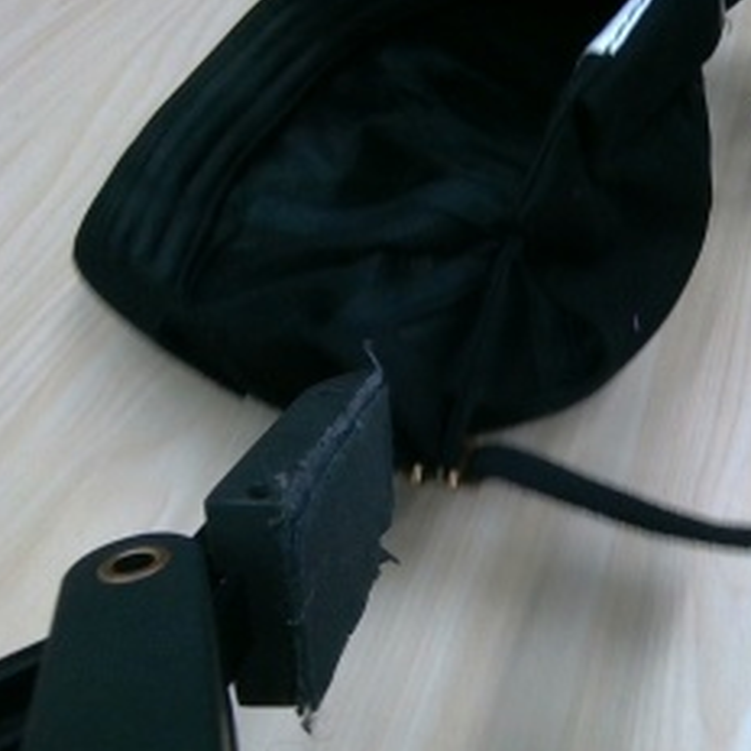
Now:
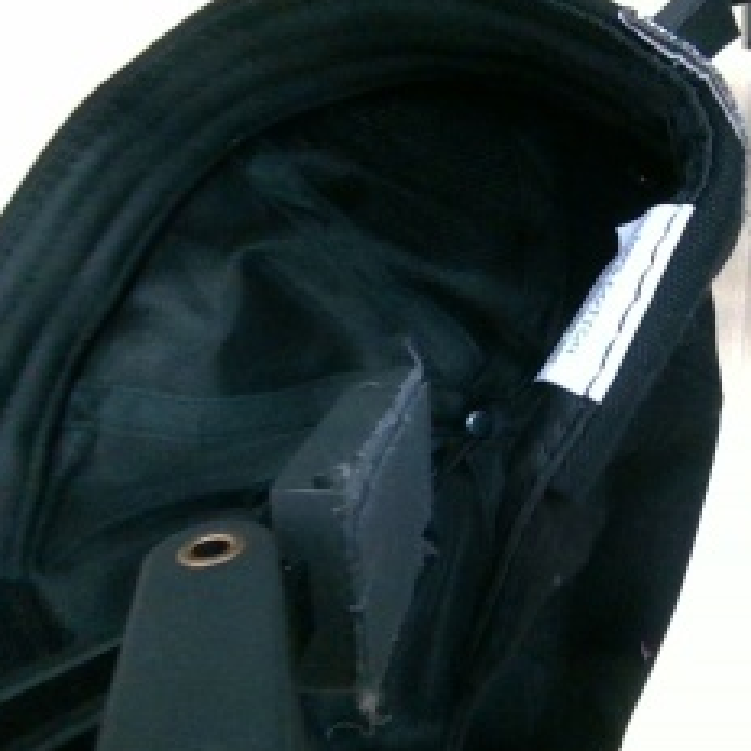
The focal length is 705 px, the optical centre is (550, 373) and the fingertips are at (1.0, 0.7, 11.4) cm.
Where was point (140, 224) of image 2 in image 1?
[301, 78]
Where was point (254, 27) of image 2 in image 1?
out of view
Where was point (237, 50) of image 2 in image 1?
out of view
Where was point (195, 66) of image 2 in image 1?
out of view
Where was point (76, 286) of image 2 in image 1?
[249, 111]
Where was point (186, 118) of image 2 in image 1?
[346, 3]
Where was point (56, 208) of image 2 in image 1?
[248, 55]
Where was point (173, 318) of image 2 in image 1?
[308, 157]
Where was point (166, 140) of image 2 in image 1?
[329, 21]
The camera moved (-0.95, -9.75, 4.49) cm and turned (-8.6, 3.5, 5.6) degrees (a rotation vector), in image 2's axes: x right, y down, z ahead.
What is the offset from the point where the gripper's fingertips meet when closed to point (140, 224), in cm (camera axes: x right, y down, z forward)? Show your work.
Same point in image 1: (301, 78)
Lens distortion: small
With the camera's turn undone = (301, 78) rotated by (8.6, -3.5, -5.6) degrees = (193, -34)
Parallax in y = -34 - 224 = -258 px
Pixels from centre = -34 - 373 = -407 px
Depth = (focal length · move down - pixels from centre · move ahead) / parallax = (705 · (-9.75) - (-407) · 4.49) / (-258) = (-6873.75 - (-1827.43)) / (-258) = -5046.32 / (-258) = 19.6 cm
Right of the camera = (x - centre x) · depth / focal length = (140 - 550) · 19.6 / 705 = -11.4 cm
Down from the camera = (y - centre y) · depth / focal length = (224 - 373) · 19.6 / 705 = -4.1 cm
From the fingertips = (right, down, depth) - fingertips = (-11.4, -4.1, 19.6) - (1.0, 0.7, 11.4) = (-12.4, -4.8, 8.2) cm
Between the fingers? no
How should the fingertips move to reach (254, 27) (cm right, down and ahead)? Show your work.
Same point in image 1: out of view, so can't triangulate
Estimated depth ≈ 17.1 cm
Right of the camera ≈ -7.3 cm
Down from the camera ≈ -8.5 cm
From the fingertips = (right, down, depth) - fingertips = (-7.3, -8.5, 17.1) - (1.0, 0.7, 11.4) = (-8.3, -9.2, 5.7) cm
Between the fingers? no
